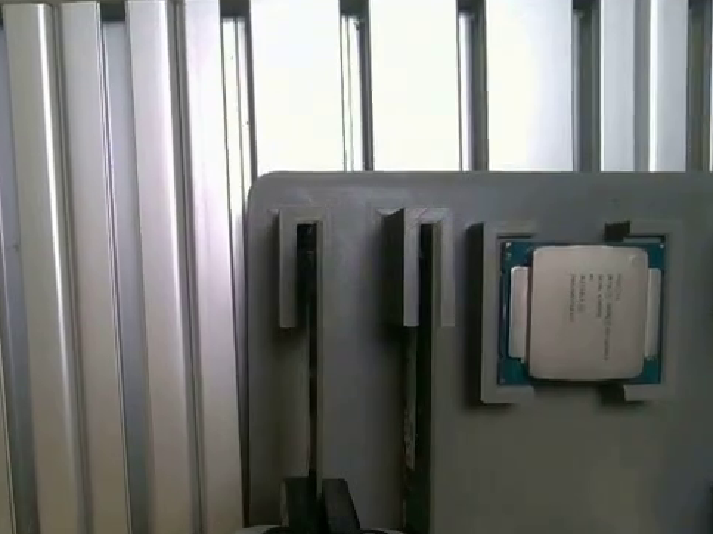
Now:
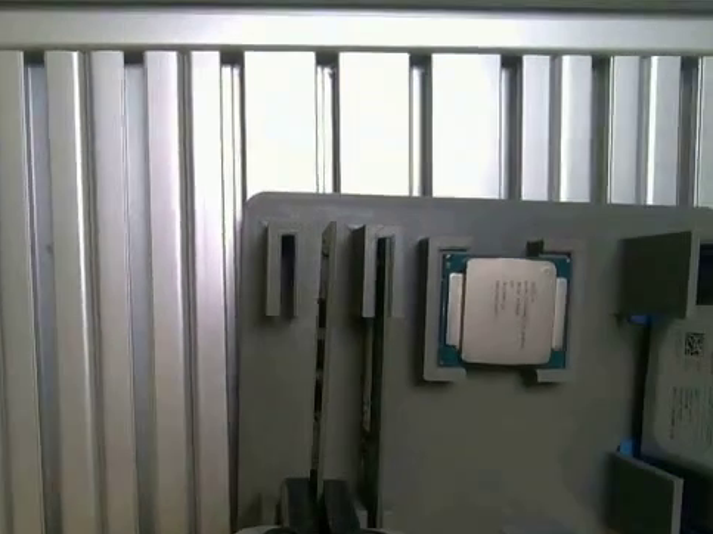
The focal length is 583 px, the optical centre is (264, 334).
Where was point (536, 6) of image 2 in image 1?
out of view
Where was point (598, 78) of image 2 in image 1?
[696, 15]
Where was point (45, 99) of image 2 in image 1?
[6, 63]
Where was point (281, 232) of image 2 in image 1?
[296, 220]
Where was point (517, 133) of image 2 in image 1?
[591, 89]
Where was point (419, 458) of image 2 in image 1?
[475, 495]
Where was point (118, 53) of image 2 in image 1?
[94, 5]
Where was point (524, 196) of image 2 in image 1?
[604, 167]
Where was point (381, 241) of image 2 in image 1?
[425, 228]
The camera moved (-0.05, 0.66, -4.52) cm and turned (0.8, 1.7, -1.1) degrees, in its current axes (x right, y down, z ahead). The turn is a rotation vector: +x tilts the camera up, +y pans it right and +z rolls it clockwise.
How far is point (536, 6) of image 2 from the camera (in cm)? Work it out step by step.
Match in image 1: out of view, so can't triangulate
Estimated depth ~ 24.3 cm
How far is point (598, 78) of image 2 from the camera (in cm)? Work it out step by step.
Match in image 1: (696, 15)
Lens distortion: small
Corrected for the turn = (696, 15) rotated by (-0.8, -1.7, 1.1) degrees = (673, 40)
Disparity in x = 673 - 598 = 75 px
Pixels from centre = 673 - 264 = 409 px
Depth = (focal length * move right - pixels from centre * move ahead) / disparity = (583 * (-0.05) - 409 * (-4.52)) / 75 = (-29.15 - (-1848.68)) / 75 = 1819.53 / 75 = 24.3 cm
